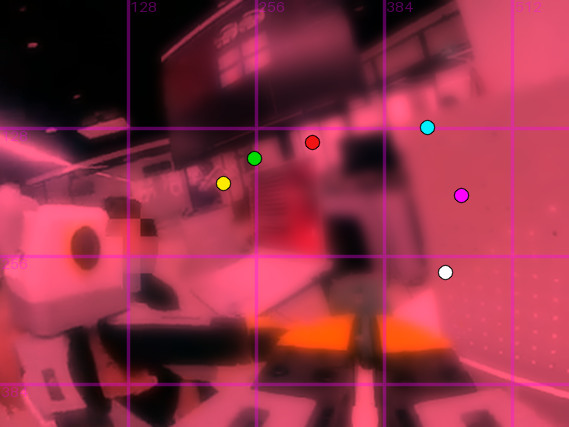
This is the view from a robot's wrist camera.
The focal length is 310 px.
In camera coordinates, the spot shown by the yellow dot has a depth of 4.6 meters.
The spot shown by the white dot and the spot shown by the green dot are 4.1 meters apart.
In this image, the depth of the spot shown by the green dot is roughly 4.3 meters.
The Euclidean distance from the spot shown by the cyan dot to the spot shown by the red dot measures 5.0 meters.
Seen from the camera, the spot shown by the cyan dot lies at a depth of 0.3 meters.
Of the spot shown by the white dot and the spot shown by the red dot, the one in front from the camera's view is the spot shown by the white dot.
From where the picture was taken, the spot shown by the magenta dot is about 0.3 meters away.
